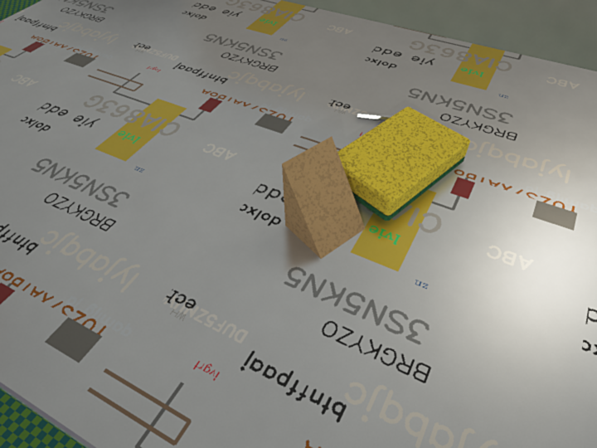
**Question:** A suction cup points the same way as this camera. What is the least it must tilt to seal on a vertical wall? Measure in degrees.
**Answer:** 49

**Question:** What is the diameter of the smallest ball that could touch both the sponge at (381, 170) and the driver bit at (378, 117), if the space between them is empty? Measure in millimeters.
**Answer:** 7

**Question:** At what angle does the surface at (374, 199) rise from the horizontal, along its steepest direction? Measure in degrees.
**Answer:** 90

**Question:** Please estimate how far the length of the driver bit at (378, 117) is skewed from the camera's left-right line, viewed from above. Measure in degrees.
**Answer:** 12

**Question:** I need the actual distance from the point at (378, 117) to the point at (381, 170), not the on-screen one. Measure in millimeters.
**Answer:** 106

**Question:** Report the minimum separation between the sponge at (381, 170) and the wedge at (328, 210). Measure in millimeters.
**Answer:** 15

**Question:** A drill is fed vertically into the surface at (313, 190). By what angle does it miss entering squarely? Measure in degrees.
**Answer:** 57

